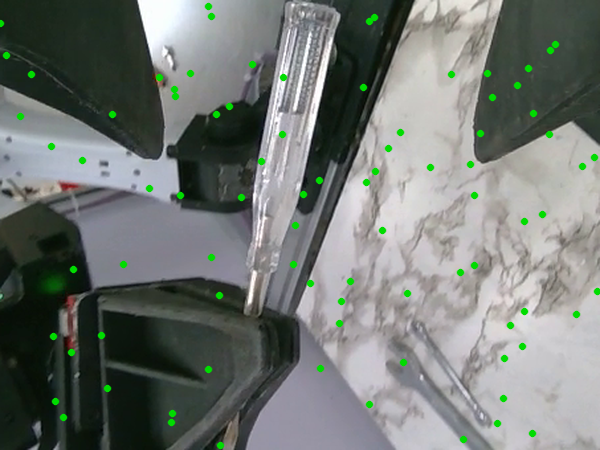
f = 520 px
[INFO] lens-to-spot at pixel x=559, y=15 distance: 10.0 centimeters
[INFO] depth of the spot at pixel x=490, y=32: 33.7 centimeters
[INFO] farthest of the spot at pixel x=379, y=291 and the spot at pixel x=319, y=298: the spot at pixel x=319, y=298
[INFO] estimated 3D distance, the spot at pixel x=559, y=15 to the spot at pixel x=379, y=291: 44.3 centimeters
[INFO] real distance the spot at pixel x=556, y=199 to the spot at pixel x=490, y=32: 11.7 centimeters
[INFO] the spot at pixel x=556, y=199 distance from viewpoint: 33.7 centimeters
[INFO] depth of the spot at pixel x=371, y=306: 54.7 centimeters
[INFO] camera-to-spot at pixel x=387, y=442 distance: 62.1 centimeters
